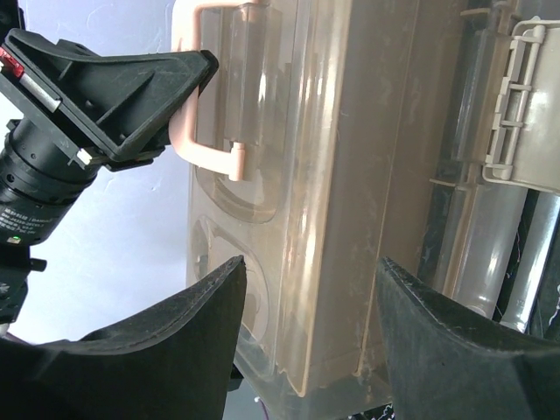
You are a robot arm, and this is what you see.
**Please report the distance between the lens and the spot at 85,193. Use mm. Write numbers in words.**
seven hundred fifty-three millimetres

**Which is the more faraway one, the spot at 152,234 or the spot at 416,400?**
the spot at 152,234

**Measure how far the spot at 237,188 and the spot at 85,193 are from each other. Use mm. Write numbers in words.**
six hundred three millimetres

**Which would the camera see as farther away: the spot at 183,116 or the spot at 499,38?**
the spot at 183,116

**Which has more distance from the camera: the spot at 80,210 or the spot at 237,188?**
the spot at 80,210

